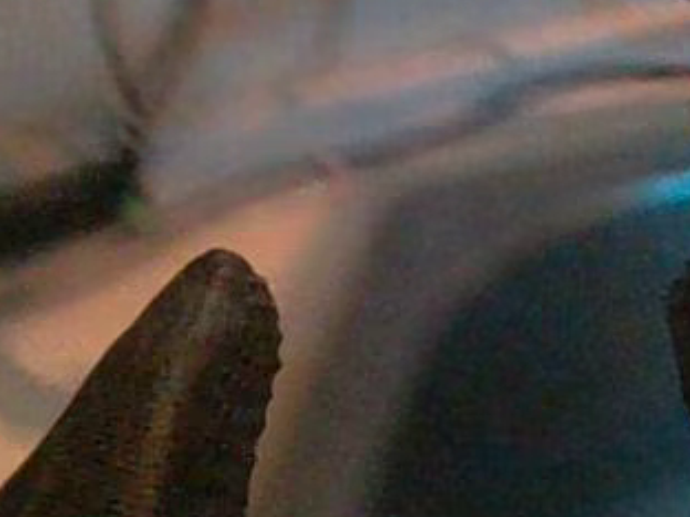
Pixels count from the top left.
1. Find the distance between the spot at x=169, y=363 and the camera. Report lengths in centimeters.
8.0 centimeters.
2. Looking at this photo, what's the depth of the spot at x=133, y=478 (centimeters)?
6.9 centimeters.
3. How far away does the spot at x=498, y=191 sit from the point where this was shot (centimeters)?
36.7 centimeters.
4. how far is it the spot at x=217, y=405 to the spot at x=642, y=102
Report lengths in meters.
0.353 meters.
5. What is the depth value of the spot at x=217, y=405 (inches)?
3.2 inches.
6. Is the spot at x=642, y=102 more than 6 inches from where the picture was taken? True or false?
True.
